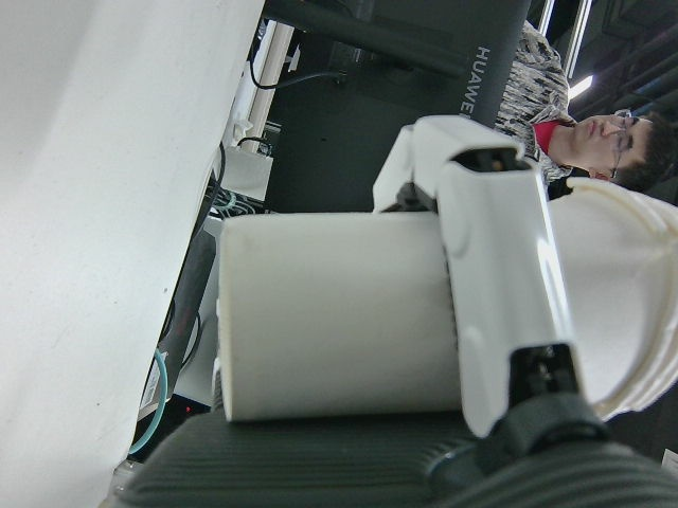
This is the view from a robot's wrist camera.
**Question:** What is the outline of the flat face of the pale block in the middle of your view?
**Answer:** Roughly rectangular

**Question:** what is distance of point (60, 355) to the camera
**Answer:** Point (60, 355) sits about 12 inches away.

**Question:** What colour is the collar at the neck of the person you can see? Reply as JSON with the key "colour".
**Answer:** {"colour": "red"}

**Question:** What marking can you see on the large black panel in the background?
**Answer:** It has the brand name HUAWEI printed on it in light letters.

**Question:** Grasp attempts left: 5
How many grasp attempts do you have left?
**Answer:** 5 grasp attempts

